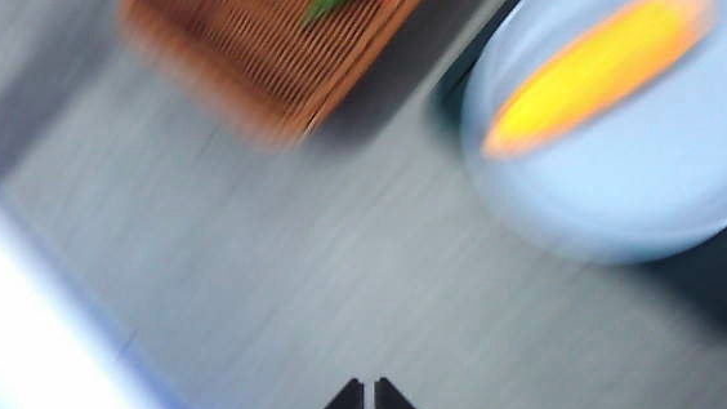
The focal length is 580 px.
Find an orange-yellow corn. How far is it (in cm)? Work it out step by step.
Position in the image: (629, 48)
Endpoints: (576, 39), (617, 101)
Apparent size = sqrt((617 - 576)**2 + (101 - 39)**2) = 74 px
True size ~ 4.8 cm
Depth = focal length * true size / apparent size = 580 * 4.8 / 74 = 37.6 cm
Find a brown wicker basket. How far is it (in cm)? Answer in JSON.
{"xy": [217, 12], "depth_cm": 46.7}
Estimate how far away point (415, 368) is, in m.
0.390
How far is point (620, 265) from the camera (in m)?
0.376
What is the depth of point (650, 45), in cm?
35.5
